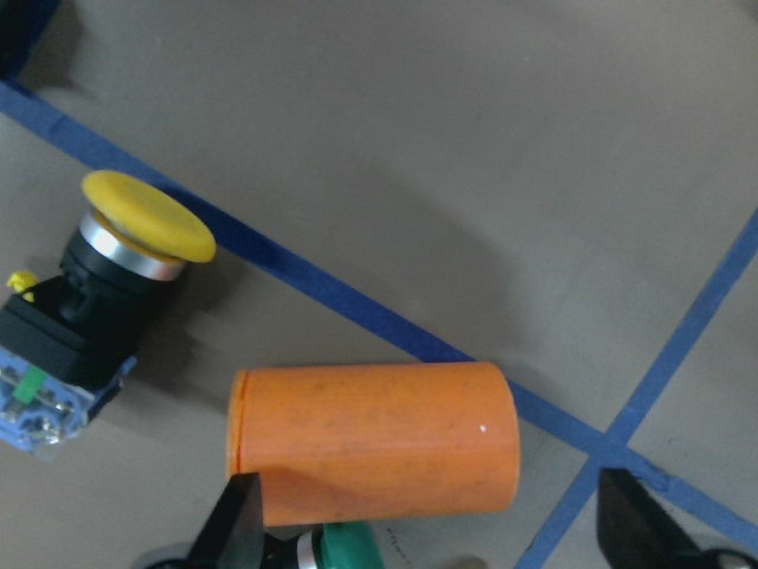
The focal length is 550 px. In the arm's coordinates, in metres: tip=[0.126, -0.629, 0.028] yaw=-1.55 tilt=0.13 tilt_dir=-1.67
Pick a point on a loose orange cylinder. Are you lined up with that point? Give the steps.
Loose orange cylinder: at (372, 438)
Where the gripper would land: (424, 483)
Gap right in the picture ≈ -0.016 m
Gap up in the picture ≈ 0.017 m
Picture right, in the arm's axes = (cos(yaw), sin(yaw)) = (cos(-1.55), sin(-1.55)) = (0.021, -1.000)
Picture up, in the arm's axes = (-sin(yaw), cos(yaw)) = (1.000, 0.021)
Move = gap right × picture right + gap up × picture up = -0.016 × (0.021, -1.000) + 0.017 × (1.000, 0.021) = (0.017, 0.016) m
Target = tip + move = (0.126, -0.629) + (0.017, 0.016) = (0.143, -0.613) m
Length of the move = √(0.017² + 0.016²) = 0.023 m
Lined up (within 0.02 m)? 0.023 ≥ 0.02, so no
